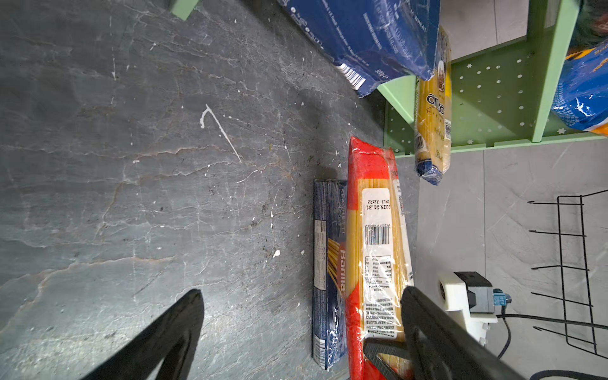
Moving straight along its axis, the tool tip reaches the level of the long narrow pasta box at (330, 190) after 0.232 m.
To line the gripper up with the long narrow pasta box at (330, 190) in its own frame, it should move 0.046 m to the right and 0.076 m down.
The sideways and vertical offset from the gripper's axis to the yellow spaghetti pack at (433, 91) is 0.216 m to the right and 0.054 m up.
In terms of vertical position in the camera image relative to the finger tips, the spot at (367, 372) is further down.
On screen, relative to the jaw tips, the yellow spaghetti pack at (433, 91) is higher.
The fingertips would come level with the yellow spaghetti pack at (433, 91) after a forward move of 0.305 m.
